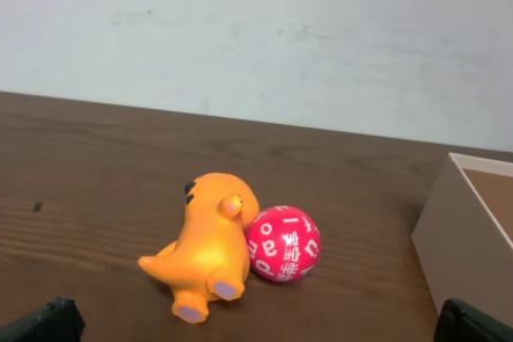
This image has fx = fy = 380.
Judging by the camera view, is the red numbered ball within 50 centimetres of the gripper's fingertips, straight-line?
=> yep
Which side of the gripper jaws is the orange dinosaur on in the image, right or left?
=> left
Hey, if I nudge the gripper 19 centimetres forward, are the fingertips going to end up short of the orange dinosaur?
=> nope
